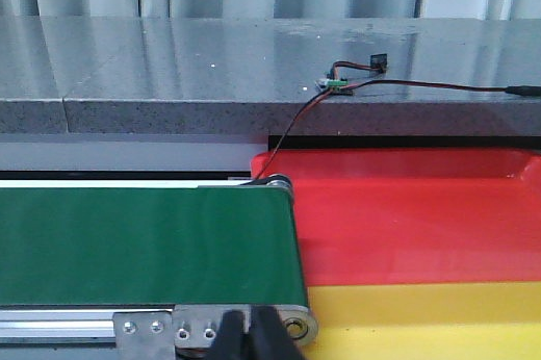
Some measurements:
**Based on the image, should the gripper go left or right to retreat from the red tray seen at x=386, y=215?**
left

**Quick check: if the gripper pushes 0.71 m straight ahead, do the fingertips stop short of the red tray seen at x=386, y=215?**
no

